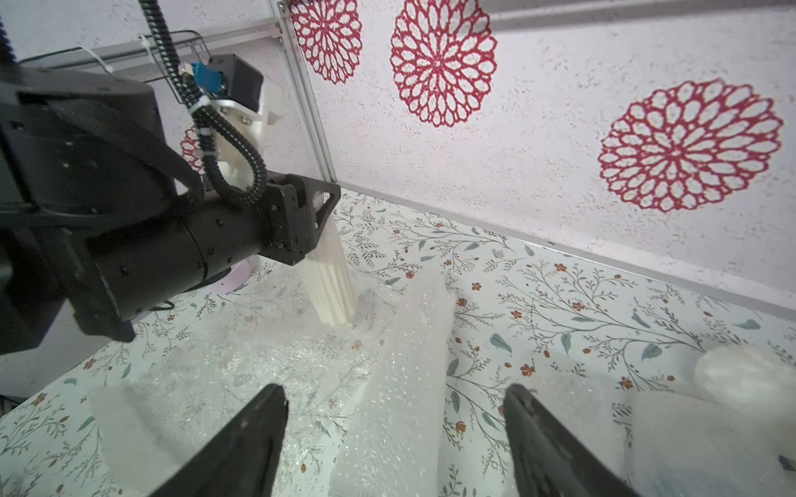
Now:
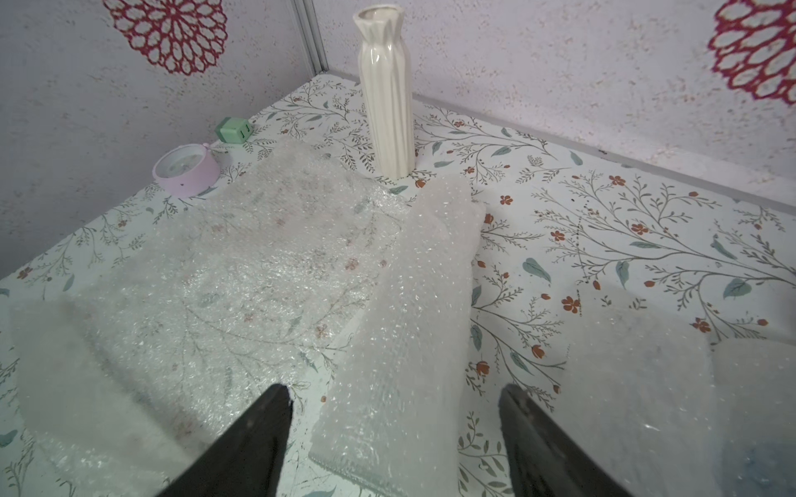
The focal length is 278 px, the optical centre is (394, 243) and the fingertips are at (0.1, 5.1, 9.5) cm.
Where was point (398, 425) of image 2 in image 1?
[390, 462]
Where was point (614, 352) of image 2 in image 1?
[559, 408]
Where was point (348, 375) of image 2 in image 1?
[356, 429]
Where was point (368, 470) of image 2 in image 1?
[370, 494]
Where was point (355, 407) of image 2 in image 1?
[361, 451]
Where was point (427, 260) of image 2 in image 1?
[412, 339]
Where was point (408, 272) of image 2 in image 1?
[398, 350]
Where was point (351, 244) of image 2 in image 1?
[356, 328]
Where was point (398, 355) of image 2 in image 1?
[391, 412]
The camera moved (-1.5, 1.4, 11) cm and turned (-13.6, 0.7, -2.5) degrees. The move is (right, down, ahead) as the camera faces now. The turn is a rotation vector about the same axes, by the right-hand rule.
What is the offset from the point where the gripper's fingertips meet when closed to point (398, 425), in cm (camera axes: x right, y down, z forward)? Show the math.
Match in image 1: (390, 462)
Lens distortion: small, but non-square pixels can throw off triangulation
Depth by eye ≈ 16.8 cm
Right of the camera ≈ 0.2 cm
Down from the camera ≈ 10.3 cm
Offset = (right, down, depth) - fingertips = (0.2, 10.3, 16.8) - (0.1, 5.1, 9.5) = (0.1, 5.2, 7.3) cm
Between the fingers? no
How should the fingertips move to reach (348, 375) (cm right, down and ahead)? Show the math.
Match in image 1: (356, 429)
Lens distortion: small, but non-square pixels can throw off triangulation
Depth by eye ≈ 19.2 cm
Right of the camera ≈ -3.2 cm
Down from the camera ≈ 8.5 cm
Offset = (right, down, depth) - fingertips = (-3.2, 8.5, 19.2) - (0.1, 5.1, 9.5) = (-3.3, 3.4, 9.7) cm
Between the fingers? no
